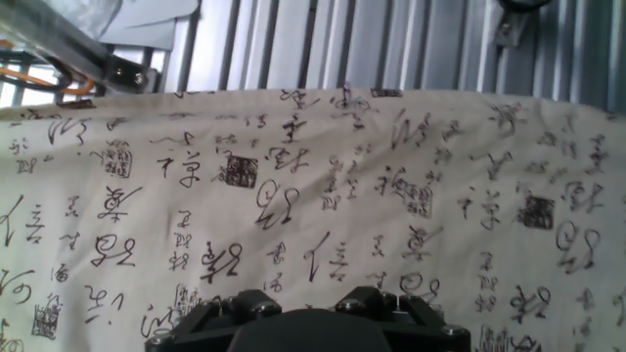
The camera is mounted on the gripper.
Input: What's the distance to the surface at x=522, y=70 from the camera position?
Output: The surface at x=522, y=70 is at a depth of 46.3 cm.
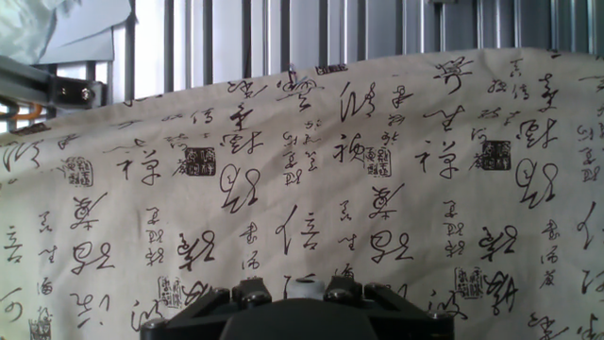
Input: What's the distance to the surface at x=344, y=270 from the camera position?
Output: The surface at x=344, y=270 is at a depth of 43.0 cm.
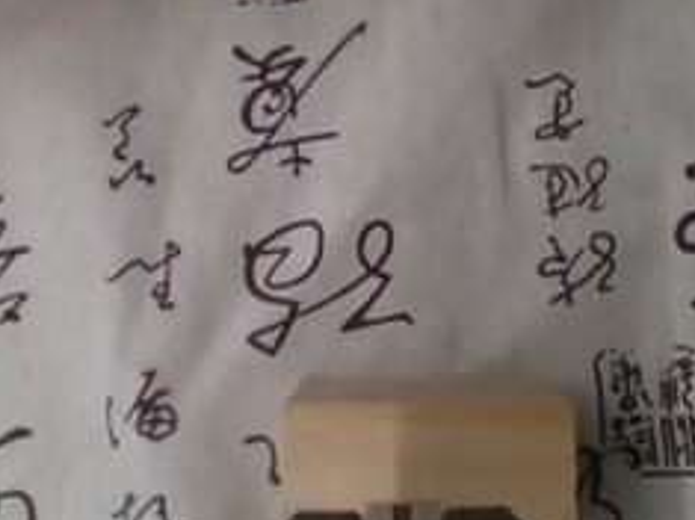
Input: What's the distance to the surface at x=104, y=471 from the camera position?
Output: The surface at x=104, y=471 is at a depth of 32.9 cm.
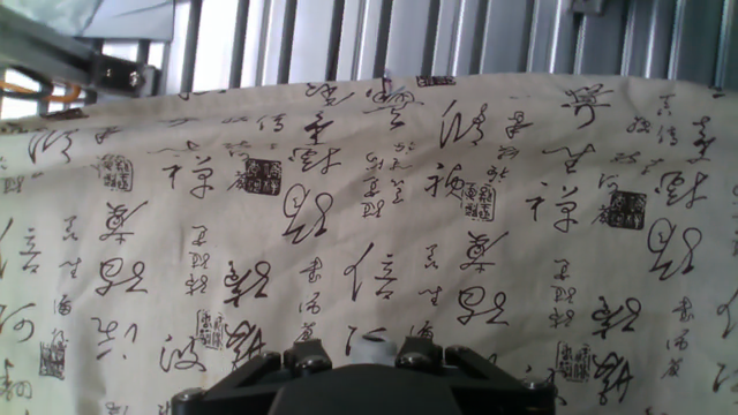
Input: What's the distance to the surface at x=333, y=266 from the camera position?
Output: The surface at x=333, y=266 is at a depth of 43.1 cm.
